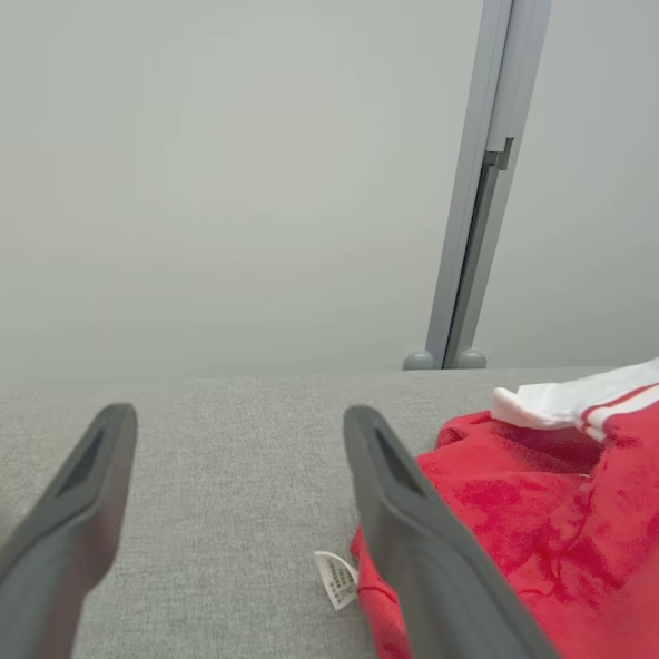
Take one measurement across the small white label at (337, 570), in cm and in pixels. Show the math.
Real size ≈ 2.3 cm
Edges: (329, 552), (351, 602)
Size in pixels = √((351 − 329)² + (602 − 552)²) = 55 px
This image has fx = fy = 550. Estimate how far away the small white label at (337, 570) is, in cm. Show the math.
Depth = focal length × real size ÷ size in pixels = 550 × 2.3 ÷ 55 = 23.0 cm
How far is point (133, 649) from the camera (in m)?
0.207
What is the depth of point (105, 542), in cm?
8.1
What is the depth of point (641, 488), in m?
0.228
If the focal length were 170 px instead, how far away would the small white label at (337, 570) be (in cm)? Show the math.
Depth = focal length × real size ÷ size in pixels = 170 × 2.3 ÷ 55 = 7.1 cm
